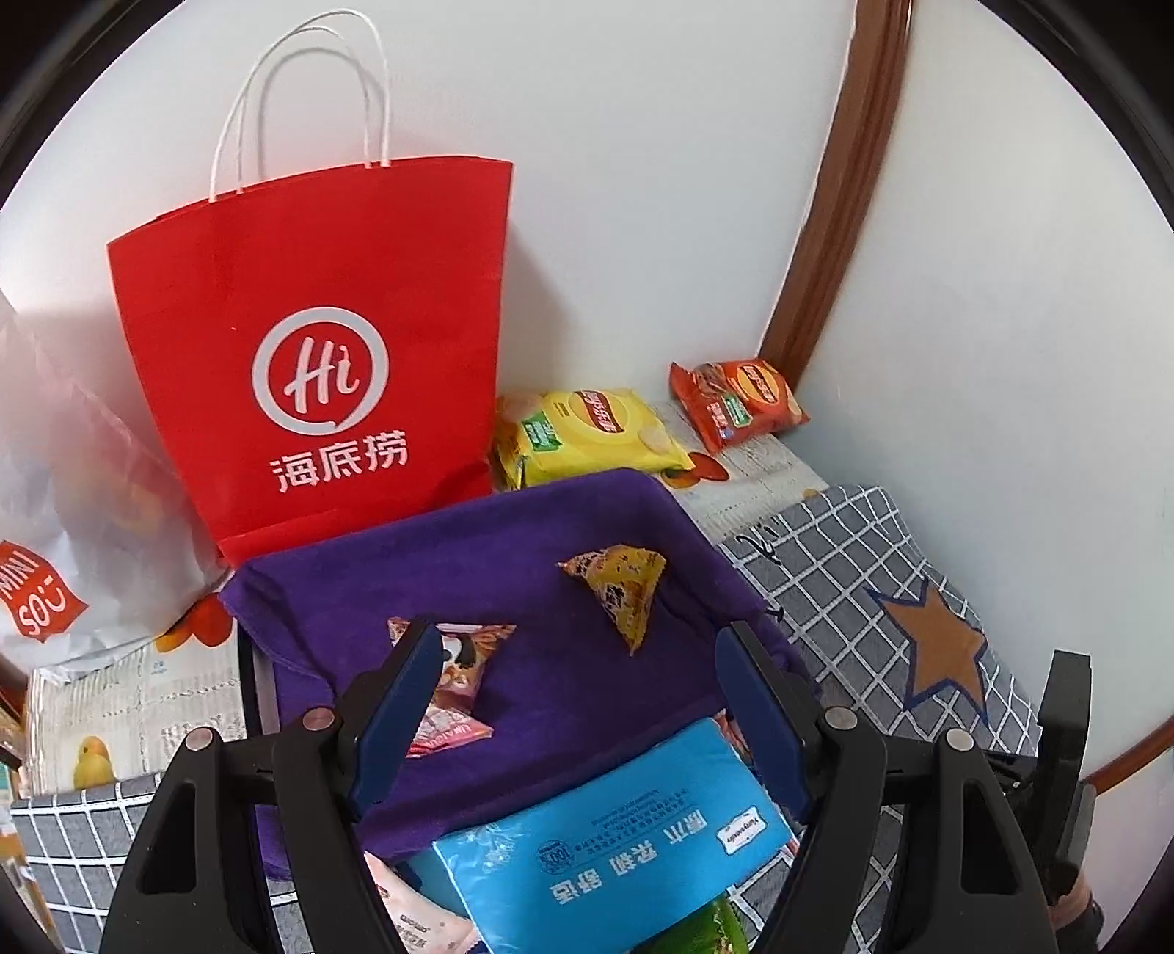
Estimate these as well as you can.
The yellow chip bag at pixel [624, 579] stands 6.5 centimetres high.
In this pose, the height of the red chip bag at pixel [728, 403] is 6.1 centimetres.
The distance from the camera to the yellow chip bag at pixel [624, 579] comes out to 28.7 centimetres.
